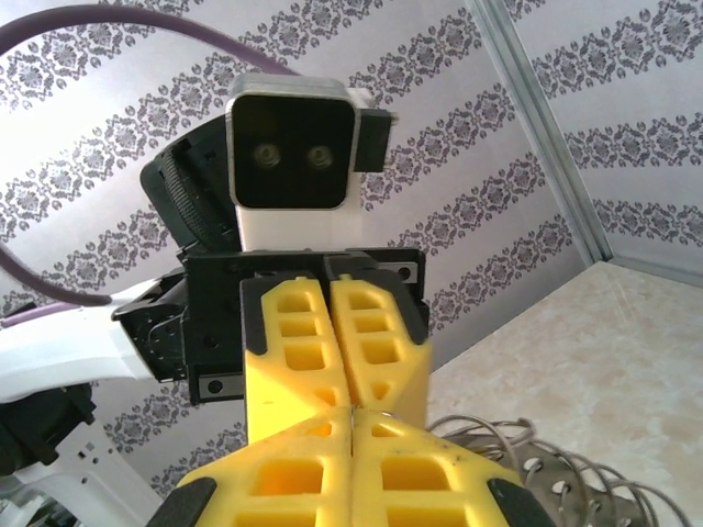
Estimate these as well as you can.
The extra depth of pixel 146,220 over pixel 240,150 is 55.1 centimeters.
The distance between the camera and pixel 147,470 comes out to 78.4 centimeters.
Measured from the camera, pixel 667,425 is 46.1 centimeters away.
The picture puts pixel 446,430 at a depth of 63.9 centimeters.
